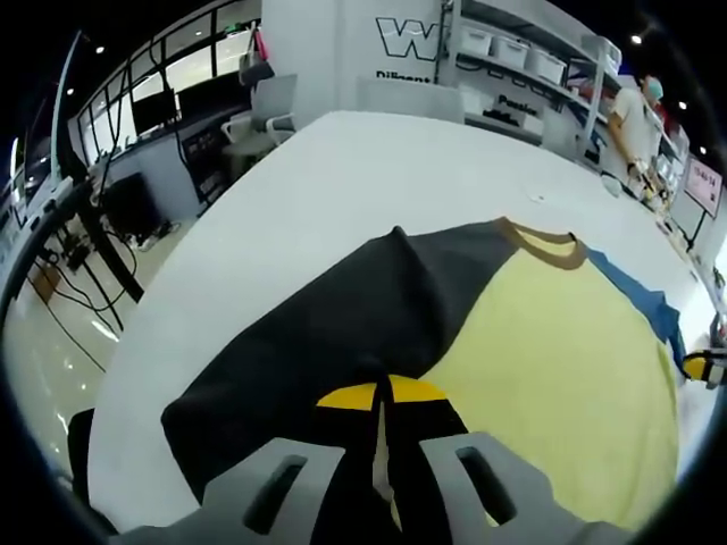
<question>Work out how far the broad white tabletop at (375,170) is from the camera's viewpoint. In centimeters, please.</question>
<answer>Looks like 32.1 cm.</answer>
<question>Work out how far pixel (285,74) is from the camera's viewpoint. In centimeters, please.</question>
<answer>Looks like 151.5 cm.</answer>
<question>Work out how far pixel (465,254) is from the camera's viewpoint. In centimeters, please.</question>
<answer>Looks like 19.6 cm.</answer>
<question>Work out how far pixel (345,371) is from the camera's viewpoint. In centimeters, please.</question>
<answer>Looks like 12.0 cm.</answer>
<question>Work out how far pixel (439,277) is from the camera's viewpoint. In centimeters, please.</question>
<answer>Looks like 17.1 cm.</answer>
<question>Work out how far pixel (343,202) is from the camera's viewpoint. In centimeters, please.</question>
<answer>Looks like 25.4 cm.</answer>
